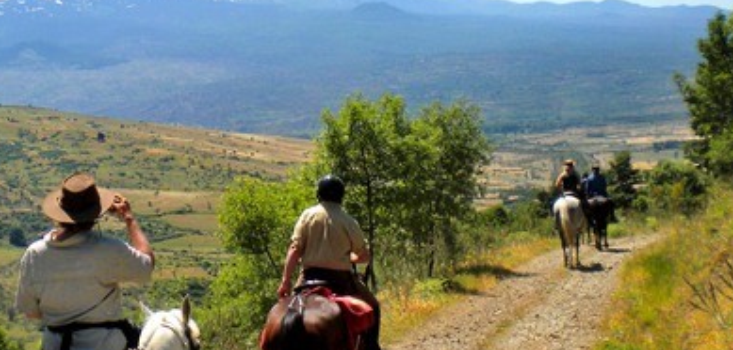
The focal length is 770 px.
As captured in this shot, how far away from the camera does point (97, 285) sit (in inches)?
212

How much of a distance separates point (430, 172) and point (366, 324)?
2593 cm

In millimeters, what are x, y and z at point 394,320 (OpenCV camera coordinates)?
(578, 3151, 16705)

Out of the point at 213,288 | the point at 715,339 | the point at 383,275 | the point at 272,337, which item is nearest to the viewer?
the point at 272,337

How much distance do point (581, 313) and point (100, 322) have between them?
11.7 meters

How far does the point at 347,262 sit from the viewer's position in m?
8.65

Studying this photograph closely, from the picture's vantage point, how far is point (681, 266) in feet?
53.4

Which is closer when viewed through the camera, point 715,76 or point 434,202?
point 434,202

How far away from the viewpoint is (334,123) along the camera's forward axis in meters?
30.3

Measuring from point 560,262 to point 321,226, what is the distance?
1737 centimetres

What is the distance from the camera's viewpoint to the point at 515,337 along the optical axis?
45.9 ft

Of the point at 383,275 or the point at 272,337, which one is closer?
the point at 272,337

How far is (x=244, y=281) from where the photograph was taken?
135 ft

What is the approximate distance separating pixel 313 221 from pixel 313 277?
0.64 metres

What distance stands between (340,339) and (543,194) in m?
69.4

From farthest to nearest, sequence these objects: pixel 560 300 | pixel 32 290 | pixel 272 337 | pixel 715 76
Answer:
pixel 715 76 → pixel 560 300 → pixel 272 337 → pixel 32 290

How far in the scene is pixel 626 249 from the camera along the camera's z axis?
26.2m

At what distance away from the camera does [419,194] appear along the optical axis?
32722 millimetres

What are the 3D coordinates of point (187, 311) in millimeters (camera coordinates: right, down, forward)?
(-1900, 1448, 7973)

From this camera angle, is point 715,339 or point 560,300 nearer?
point 715,339

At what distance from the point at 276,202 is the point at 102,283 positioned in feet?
112

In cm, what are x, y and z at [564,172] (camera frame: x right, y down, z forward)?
(592, -8, 2414)

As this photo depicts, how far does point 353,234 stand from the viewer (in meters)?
8.63
